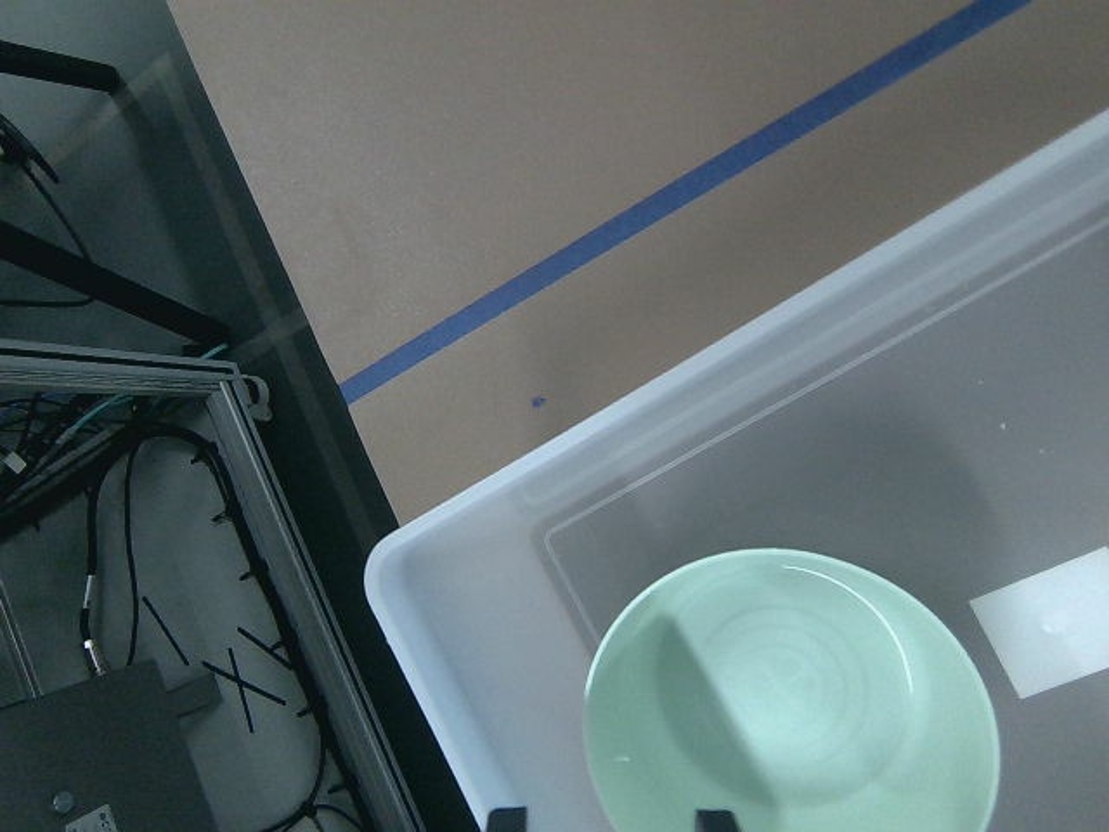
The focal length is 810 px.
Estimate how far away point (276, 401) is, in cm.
131.7
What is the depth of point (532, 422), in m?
0.318
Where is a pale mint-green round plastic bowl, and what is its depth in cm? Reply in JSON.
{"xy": [791, 694], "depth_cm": 27.8}
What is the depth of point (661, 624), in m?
0.284
